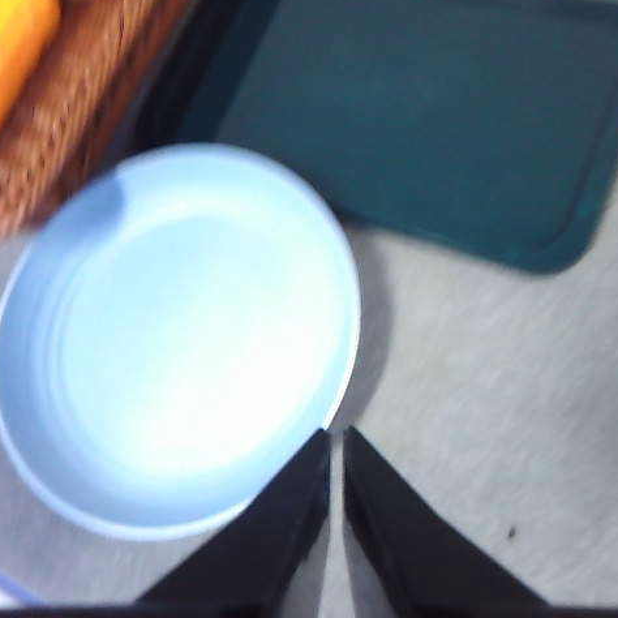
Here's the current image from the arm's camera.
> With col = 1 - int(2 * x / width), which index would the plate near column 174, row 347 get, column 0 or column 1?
column 1
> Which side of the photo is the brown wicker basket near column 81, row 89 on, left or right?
left
